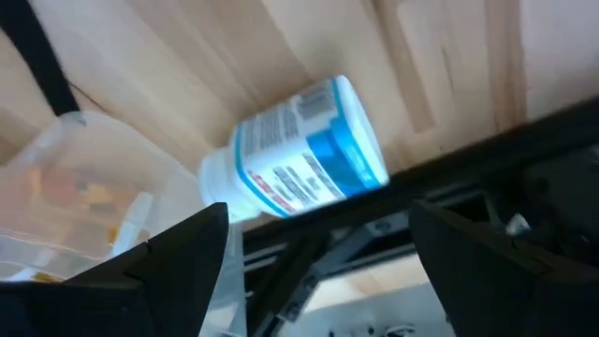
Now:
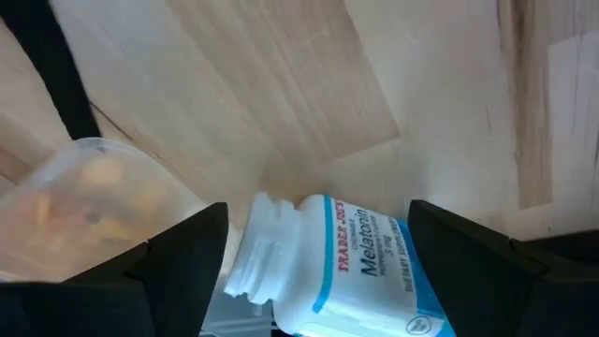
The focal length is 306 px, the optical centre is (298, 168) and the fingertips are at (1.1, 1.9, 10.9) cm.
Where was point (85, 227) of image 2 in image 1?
[76, 195]
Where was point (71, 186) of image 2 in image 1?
[58, 159]
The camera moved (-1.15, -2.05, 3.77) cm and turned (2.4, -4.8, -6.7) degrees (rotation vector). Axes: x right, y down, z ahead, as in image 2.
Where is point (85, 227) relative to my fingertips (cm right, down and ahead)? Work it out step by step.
In image 1: (76, 195)
Lens distortion: small
With the camera's turn undone = (76, 195) rotated by (-2.4, 4.8, 6.7) degrees = (110, 183)
Disparity in y = 183 - 227 = -44 px
Pixels from centre = 183 - 168 = 15 px
Depth = (focal length × move down - pixels from centre × move ahead) / disparity = (306 × (-2.05) - 15 × 3.77) / (-44) = (-627.3 - 56.55) / (-44) = -683.85 / (-44) = 15.5 cm
Right of the camera ≈ -11.0 cm
Down from the camera ≈ 3.1 cm
Offset = (right, down, depth) - fingertips = (-11.0, 3.1, 15.5) - (1.1, 1.9, 10.9) = (-12.1, 1.2, 4.6) cm
Between the fingers? no
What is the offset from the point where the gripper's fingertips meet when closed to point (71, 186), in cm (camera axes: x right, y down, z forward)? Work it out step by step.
In image 1: (58, 159)
Lens distortion: small
With the camera's turn undone = (58, 159) rotated by (-2.4, 4.8, 6.7) degrees = (99, 147)
Disparity in y = 147 - 186 = -39 px
Pixels from centre = 147 - 168 = -21 px
Depth = (focal length × move down - pixels from centre × move ahead) / disparity = (306 × (-2.05) - (-21) × 3.77) / (-39) = (-627.3 - (-79.17)) / (-39) = -548.13 / (-39) = 14.1 cm
Right of the camera = (x - centre x) × depth / focal length = (71 - 298) × 14.1 / 306 = -10.5 cm
Down from the camera = (y - centre y) × depth / focal length = (186 - 168) × 14.1 / 306 = 0.8 cm
Offset = (right, down, depth) - fingertips = (-10.5, 0.8, 14.1) - (1.1, 1.9, 10.9) = (-11.6, -1.1, 3.2) cm
Between the fingers? no
